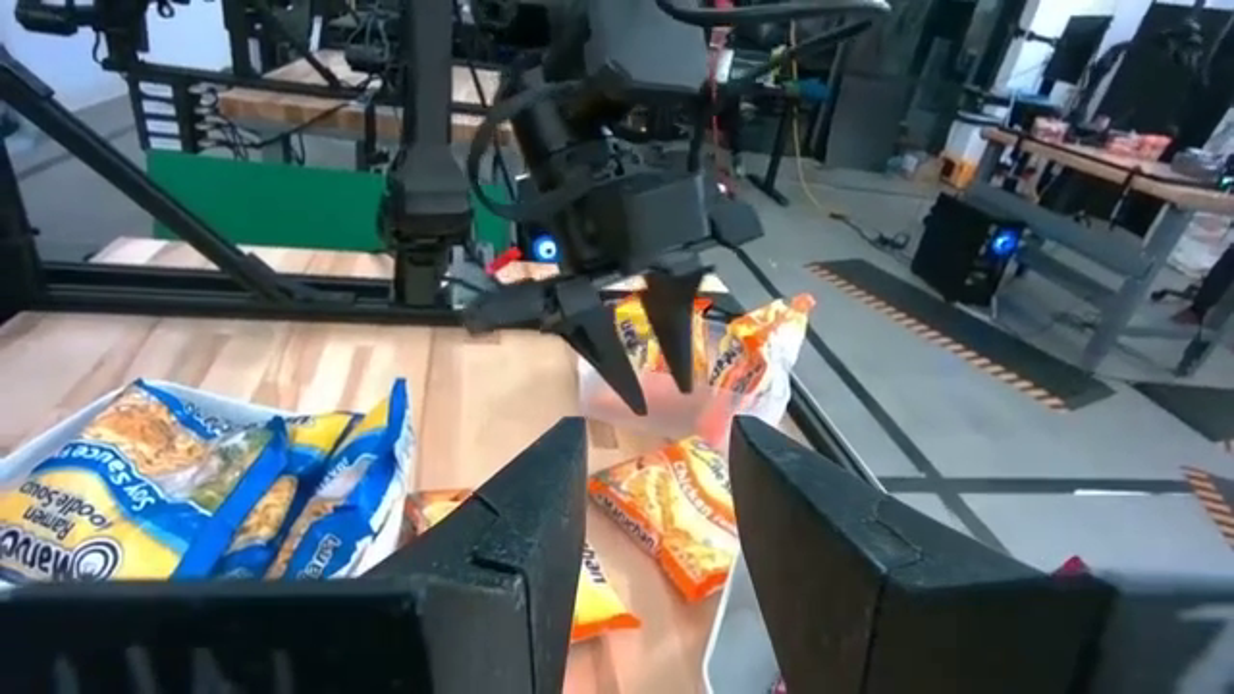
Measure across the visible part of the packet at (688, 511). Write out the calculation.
Actual size: about 10.3 cm
Edges: (637, 456), (734, 559)
Size in pixels = sqrt((734 - 637)^2 + (559 - 456)^2) = 141 px
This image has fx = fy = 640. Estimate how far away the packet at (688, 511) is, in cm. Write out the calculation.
Depth = focal length * actual size / size in pixels = 640 * 10.3 / 141 = 46.8 cm
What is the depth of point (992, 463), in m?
2.09
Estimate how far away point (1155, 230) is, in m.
2.62
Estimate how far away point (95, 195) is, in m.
2.81
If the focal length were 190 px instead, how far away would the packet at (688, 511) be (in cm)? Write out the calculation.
Depth = focal length * actual size / size in pixels = 190 * 10.3 / 141 = 13.9 cm
